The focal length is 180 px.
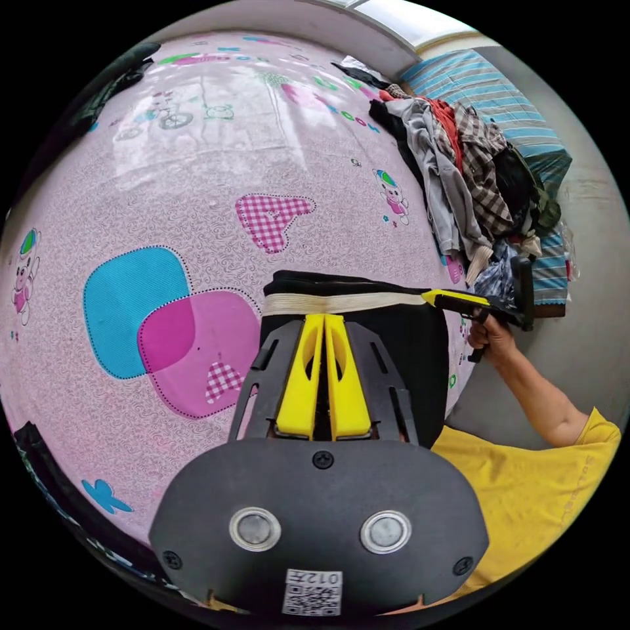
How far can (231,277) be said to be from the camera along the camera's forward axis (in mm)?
195

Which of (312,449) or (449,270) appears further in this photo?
(449,270)

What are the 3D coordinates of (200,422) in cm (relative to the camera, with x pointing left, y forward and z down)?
(13.5, 17.0, 11.8)

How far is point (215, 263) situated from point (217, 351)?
9.9 cm

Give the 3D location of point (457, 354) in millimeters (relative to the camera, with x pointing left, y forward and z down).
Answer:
(-484, 520, 115)

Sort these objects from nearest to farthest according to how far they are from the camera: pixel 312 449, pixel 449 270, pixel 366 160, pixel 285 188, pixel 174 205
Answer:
1. pixel 312 449
2. pixel 174 205
3. pixel 285 188
4. pixel 366 160
5. pixel 449 270

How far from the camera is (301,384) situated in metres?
0.08

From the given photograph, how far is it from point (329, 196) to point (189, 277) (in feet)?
0.79

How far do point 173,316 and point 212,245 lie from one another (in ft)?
0.30

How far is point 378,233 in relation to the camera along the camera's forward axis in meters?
0.32

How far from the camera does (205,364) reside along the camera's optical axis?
0.18 metres

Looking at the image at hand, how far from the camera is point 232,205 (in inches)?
7.55

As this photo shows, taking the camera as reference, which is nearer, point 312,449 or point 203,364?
point 312,449

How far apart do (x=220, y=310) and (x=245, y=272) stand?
0.05 meters

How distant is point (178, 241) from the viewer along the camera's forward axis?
163 millimetres

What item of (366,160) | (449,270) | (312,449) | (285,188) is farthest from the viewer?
(449,270)

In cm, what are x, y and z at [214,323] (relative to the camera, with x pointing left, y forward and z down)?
(11.2, 18.6, 0.4)

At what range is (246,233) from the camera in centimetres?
20.2

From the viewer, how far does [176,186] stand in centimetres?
15.4

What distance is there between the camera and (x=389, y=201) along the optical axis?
0.34 metres

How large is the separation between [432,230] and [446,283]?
0.541ft

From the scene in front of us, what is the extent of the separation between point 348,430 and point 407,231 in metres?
0.44
